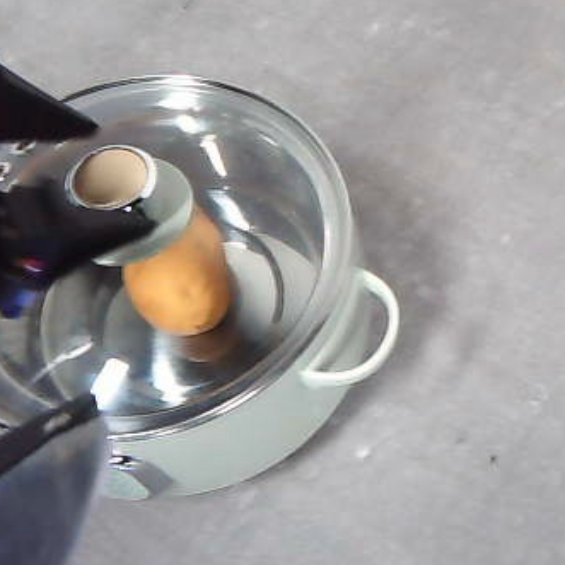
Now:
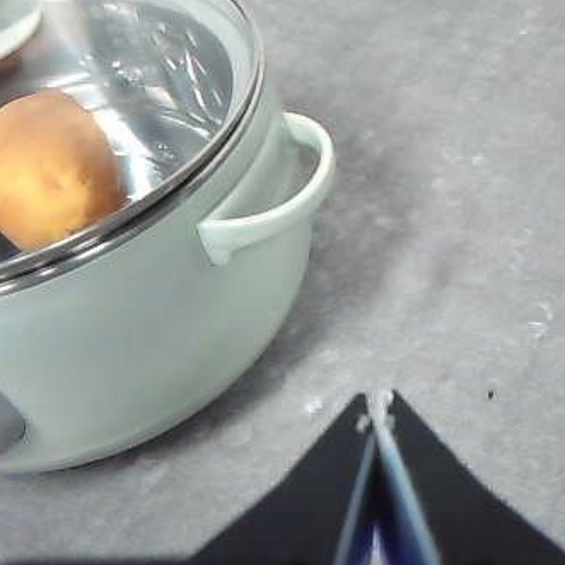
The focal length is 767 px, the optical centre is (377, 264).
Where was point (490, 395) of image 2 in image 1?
[493, 459]
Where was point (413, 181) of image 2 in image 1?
[452, 255]
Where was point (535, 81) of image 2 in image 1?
[563, 162]
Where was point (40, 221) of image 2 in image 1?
[175, 317]
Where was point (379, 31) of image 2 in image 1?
[435, 86]
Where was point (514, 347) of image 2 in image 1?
[515, 420]
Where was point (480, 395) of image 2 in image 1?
[485, 458]
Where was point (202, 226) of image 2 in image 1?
[303, 373]
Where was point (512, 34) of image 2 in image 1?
[550, 106]
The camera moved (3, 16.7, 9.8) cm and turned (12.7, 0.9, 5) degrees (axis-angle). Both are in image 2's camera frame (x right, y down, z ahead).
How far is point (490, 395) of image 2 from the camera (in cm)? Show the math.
Match in image 1: (493, 459)
Lens distortion: small
Corrected for the turn = (493, 459) rotated by (-12.7, -0.9, -5) degrees = (516, 641)
Disparity in y = 641 - 395 = 246 px
Pixels from centre = 641 - 264 = 377 px
Depth = (focal length * move down - pixels from centre * move ahead) / disparity = (767 * 16.7 - 377 * 9.8) / 246 = (12808.9 - 3694.6) / 246 = 9114.3 / 246 = 37.0 cm
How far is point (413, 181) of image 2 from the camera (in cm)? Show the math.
Match in image 1: (452, 255)
Lens distortion: small
Corrected for the turn = (452, 255) rotated by (-12.7, -0.9, -5) degrees = (448, 421)
Disparity in y = 421 - 181 = 240 px
Pixels from centre = 421 - 264 = 157 px
Depth = (focal length * move down - pixels from centre * move ahead) / disparity = (767 * 16.7 - 157 * 9.8) / 240 = (12808.9 - 1538.6) / 240 = 11270.3 / 240 = 47.0 cm
